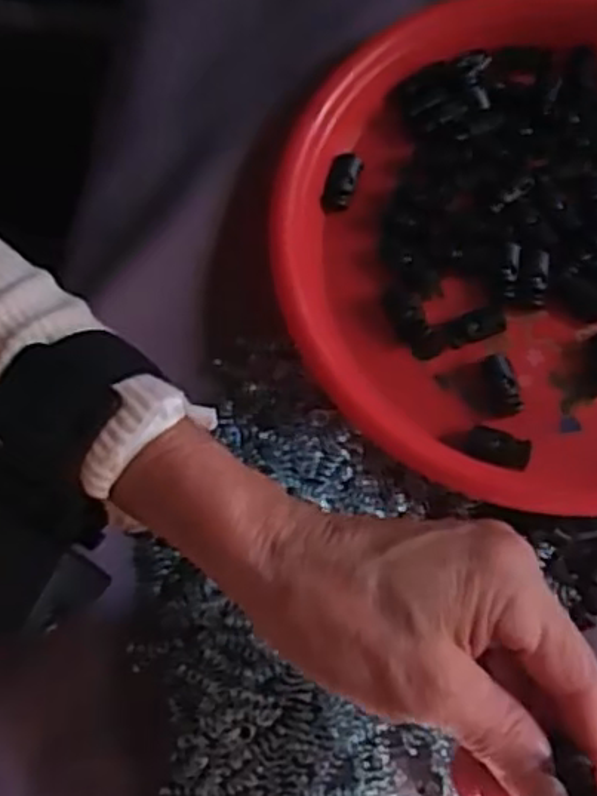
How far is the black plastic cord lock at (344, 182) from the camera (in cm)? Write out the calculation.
Edge pixels: (351, 152), (331, 213)
Actual span ≈ 3.1 cm
Span in pixels = √((351 − 331)² + (213 − 152)²) = 64 px
Focal length ≈ 840 px
Depth = focal length × actual span ÷ span in pixels = 840 × 3.1 ÷ 64 = 40.7 cm
